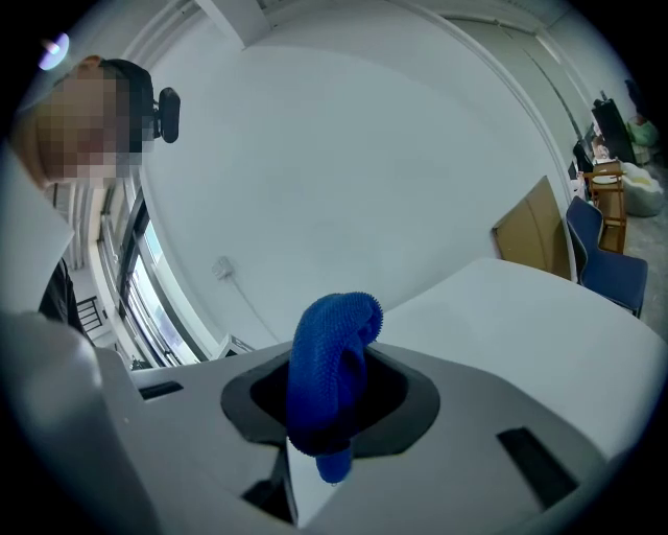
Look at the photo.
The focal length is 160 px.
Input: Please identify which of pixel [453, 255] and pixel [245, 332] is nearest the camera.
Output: Pixel [453, 255].
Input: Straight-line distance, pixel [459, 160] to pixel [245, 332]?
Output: Approximately 122 cm.
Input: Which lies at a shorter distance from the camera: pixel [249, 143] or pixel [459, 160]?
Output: Pixel [459, 160].
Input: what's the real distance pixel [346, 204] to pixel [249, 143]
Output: Approximately 50 cm.
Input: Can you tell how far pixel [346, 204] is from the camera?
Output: Approximately 54 cm.
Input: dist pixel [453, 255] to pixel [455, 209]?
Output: Approximately 18 cm.
